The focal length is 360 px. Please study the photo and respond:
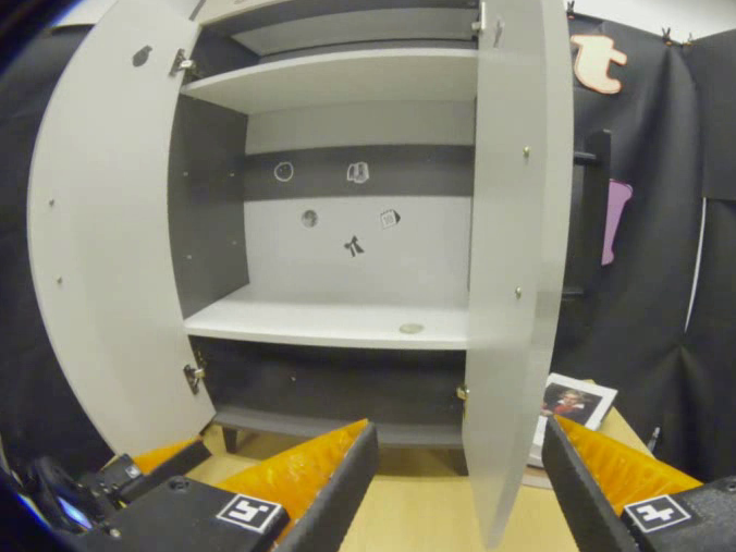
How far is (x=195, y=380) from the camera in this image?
532 millimetres

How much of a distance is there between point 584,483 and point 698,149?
1164mm

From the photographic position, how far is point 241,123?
63.1 cm

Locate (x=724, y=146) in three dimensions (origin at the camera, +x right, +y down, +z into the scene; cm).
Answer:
(94.4, -45.2, 51.0)

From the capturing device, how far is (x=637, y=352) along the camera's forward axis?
33.03 inches

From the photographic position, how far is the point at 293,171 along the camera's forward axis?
669mm

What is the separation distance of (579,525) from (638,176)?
1044 millimetres

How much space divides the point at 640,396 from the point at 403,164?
114.3cm

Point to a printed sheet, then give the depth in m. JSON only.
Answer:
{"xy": [574, 403], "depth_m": 0.550}

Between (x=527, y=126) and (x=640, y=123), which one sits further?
(x=640, y=123)

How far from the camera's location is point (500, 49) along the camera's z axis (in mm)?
228

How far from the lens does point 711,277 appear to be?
0.631 m

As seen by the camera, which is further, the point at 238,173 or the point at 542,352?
the point at 238,173

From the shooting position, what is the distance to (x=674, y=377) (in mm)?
767

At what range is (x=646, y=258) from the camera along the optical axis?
0.772 metres

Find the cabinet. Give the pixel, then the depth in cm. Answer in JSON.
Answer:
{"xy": [344, 240], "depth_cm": 68.3}

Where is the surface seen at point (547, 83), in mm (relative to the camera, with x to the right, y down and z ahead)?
(82, -114, 134)

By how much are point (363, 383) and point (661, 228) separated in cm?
94.8

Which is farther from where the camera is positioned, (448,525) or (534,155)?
(448,525)
